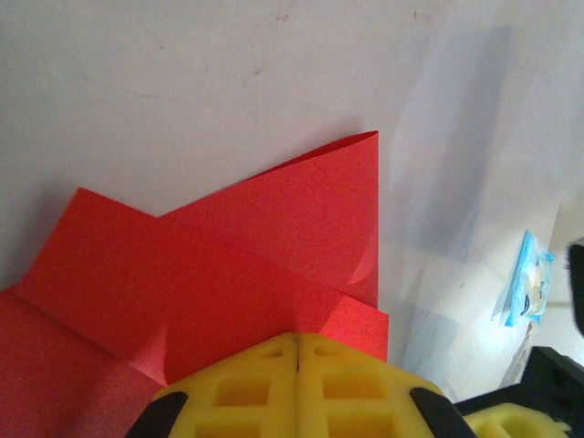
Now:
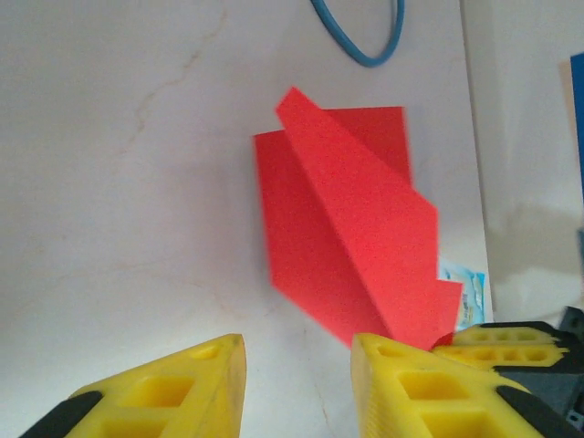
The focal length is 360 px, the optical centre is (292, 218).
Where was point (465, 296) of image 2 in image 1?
[542, 283]
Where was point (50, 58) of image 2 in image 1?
out of view
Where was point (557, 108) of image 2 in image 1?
out of view
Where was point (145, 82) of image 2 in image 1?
out of view
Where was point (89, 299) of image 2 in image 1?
hidden
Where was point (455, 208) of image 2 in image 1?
[555, 176]
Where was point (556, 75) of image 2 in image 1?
out of view
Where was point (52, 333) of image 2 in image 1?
out of view
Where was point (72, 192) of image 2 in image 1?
[154, 121]
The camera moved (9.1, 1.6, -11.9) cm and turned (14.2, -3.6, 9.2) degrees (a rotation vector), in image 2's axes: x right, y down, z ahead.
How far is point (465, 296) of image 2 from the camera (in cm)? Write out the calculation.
Same point in image 1: (542, 283)
Lens distortion: small
With the camera's turn undone = (542, 283) rotated by (-14.2, 3.6, -9.2) degrees = (612, 338)
Shift in x = 612 - 465 = 147 px
Pixels from centre = 612 - 292 = 320 px
Depth = (focal length * move right - pixels from centre * move ahead) / shift = (360 * 9.1 - 320 * (-11.9)) / 147 = (3276 - (-3808)) / 147 = 7084 / 147 = 48.2 cm
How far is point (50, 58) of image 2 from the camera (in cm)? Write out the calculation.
Same point in image 1: out of view, so can't triangulate
Depth: about 17.4 cm
